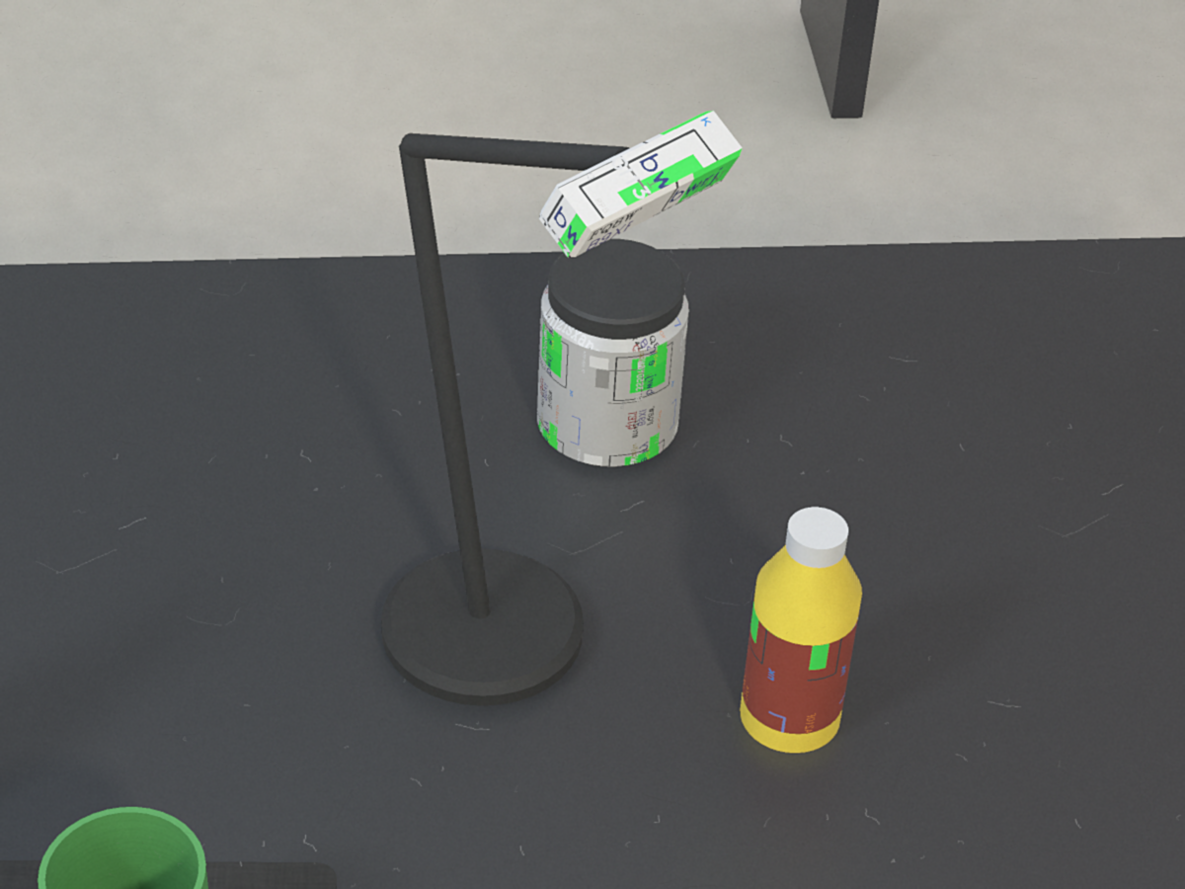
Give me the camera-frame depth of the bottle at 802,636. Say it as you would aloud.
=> one hundred twenty-one centimetres
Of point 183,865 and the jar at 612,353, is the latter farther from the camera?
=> yes
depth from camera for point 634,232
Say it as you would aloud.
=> two hundred sixty-two centimetres
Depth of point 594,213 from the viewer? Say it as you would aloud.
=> one hundred centimetres
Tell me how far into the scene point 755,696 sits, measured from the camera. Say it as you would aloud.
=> one hundred twenty-six centimetres
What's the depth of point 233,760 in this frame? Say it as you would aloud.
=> one hundred twenty-five centimetres
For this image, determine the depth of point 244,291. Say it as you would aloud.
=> one hundred fifty-four centimetres
